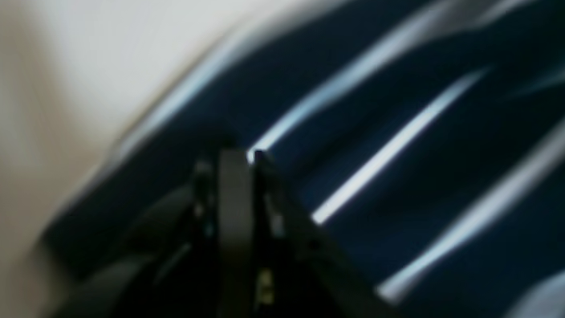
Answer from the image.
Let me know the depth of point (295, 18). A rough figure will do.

14 cm

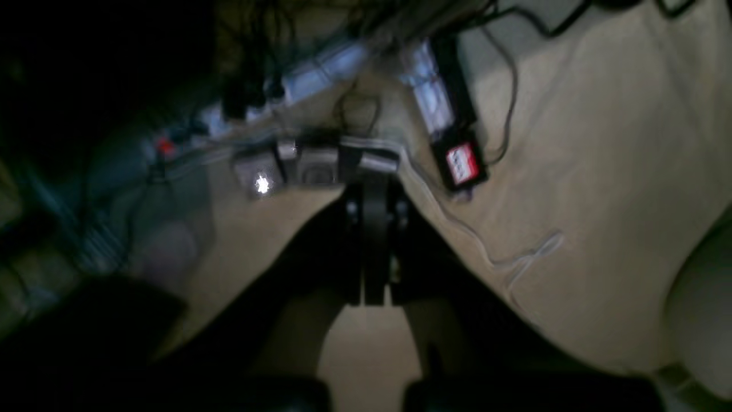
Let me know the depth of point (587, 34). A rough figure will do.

22 cm

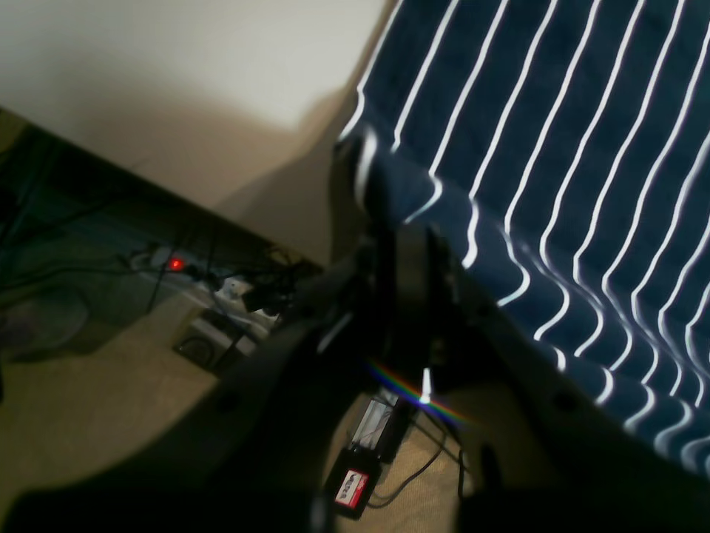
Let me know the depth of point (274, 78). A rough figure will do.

20 cm

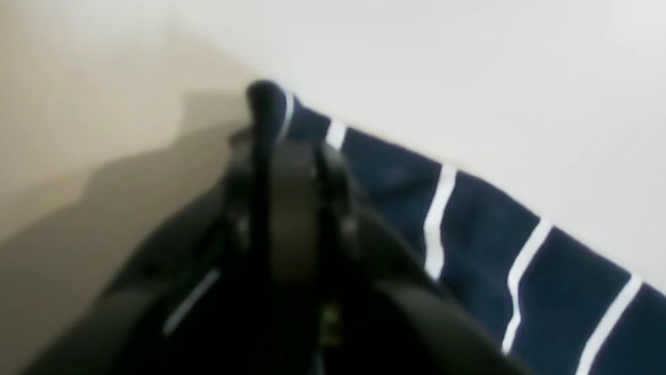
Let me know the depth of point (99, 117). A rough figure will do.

12 cm

